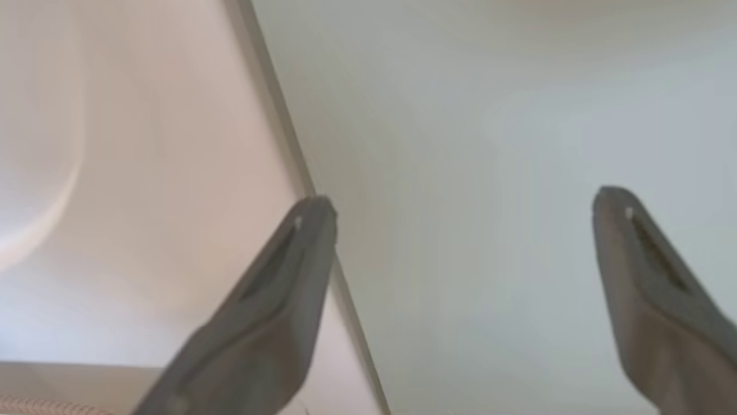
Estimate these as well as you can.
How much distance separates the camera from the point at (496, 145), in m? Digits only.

0.291

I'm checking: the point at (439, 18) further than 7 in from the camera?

yes

